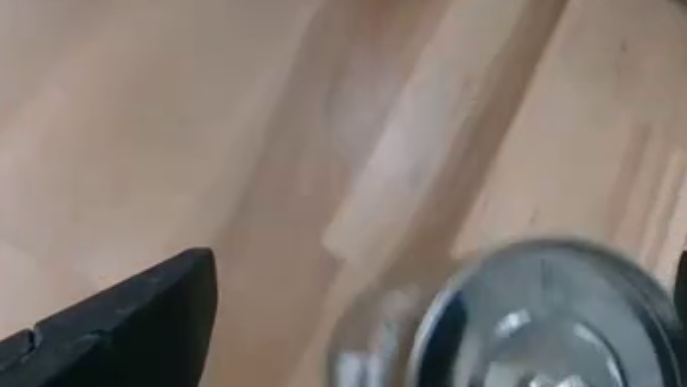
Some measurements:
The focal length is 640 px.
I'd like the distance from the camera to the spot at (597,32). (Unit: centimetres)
26.7
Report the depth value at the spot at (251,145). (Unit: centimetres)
22.7
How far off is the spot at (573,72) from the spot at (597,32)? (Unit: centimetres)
2.4
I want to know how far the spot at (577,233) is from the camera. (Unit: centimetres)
24.6
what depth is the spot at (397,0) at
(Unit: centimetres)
25.0
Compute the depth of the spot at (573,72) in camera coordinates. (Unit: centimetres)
26.1
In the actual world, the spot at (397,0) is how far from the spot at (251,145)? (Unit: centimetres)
8.3
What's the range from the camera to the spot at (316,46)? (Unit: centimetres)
24.0
